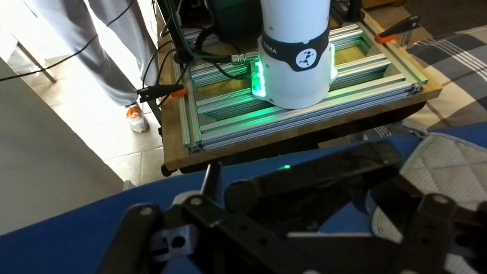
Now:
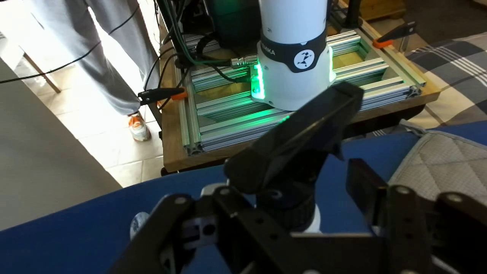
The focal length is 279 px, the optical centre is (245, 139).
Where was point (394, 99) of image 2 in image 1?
[396, 96]
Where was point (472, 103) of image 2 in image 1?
[473, 99]
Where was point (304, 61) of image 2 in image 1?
[306, 60]
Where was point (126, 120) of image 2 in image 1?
[124, 111]
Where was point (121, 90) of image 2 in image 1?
[119, 80]
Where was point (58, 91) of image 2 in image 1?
[54, 81]
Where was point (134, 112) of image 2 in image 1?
[131, 103]
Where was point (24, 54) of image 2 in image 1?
[18, 43]
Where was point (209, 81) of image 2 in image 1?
[209, 76]
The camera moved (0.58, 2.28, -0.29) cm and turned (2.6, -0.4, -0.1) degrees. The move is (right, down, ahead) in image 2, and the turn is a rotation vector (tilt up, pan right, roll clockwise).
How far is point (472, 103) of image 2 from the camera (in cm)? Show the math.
Match in image 1: (473, 99)
Lens distortion: small
Without the rotation = (473, 99) rotated by (-2.6, 0.4, 0.1) degrees = (475, 112)
Disparity in y = 112 - 103 = 9 px, too small to triangulate
Estimated depth: about 71.2 cm
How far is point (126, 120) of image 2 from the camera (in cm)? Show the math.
Match in image 1: (124, 111)
Lens distortion: small
Without the rotation = (124, 111) rotated by (-2.6, 0.4, 0.1) degrees = (127, 124)
Disparity in y = 124 - 120 = 4 px, too small to triangulate
Estimated depth: about 202.4 cm
